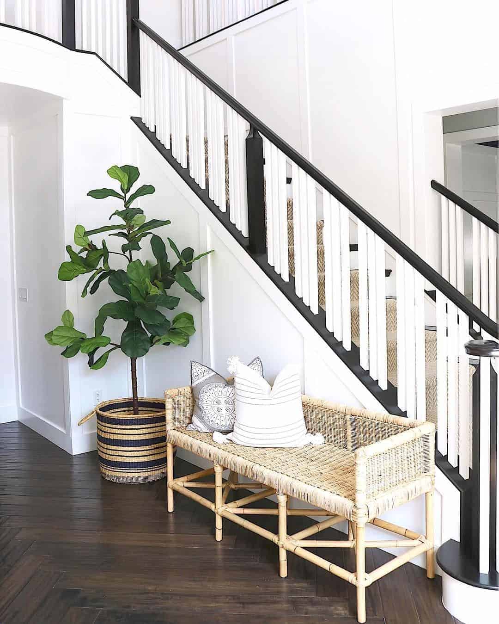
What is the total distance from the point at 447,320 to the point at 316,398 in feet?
2.57

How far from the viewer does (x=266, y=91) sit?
4863 mm

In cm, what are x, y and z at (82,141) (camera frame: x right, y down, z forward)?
(-112, -113, 410)

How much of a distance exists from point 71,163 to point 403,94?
220cm

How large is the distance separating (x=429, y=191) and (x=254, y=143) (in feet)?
4.26

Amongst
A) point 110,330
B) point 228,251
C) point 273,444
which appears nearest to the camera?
point 273,444

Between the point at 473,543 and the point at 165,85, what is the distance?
3310mm

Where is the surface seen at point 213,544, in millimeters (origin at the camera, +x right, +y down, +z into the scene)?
(-167, 1086, 2877)

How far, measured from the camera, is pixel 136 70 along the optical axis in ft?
14.5

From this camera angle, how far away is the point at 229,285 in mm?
3623

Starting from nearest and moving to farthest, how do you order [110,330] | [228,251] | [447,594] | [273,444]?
[447,594] → [273,444] → [228,251] → [110,330]

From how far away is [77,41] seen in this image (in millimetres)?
4219

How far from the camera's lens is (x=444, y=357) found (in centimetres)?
247

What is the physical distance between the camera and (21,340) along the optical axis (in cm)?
483

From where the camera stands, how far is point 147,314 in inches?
138

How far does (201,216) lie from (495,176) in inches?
150

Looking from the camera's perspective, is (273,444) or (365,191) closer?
(273,444)

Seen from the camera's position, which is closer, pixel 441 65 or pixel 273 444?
pixel 273 444

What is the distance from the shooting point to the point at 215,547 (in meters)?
2.84

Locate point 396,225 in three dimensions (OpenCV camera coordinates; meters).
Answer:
(0.97, -0.58, 4.08)

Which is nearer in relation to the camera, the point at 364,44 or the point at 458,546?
the point at 458,546

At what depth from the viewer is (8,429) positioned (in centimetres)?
476

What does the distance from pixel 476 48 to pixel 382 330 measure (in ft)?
6.50
